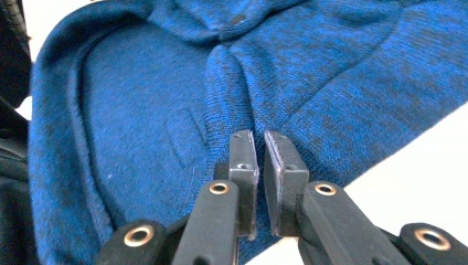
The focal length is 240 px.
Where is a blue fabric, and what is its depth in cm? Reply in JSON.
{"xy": [162, 74], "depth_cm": 16.4}
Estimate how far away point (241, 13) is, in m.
0.158
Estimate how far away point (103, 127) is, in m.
0.153
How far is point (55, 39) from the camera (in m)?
0.188
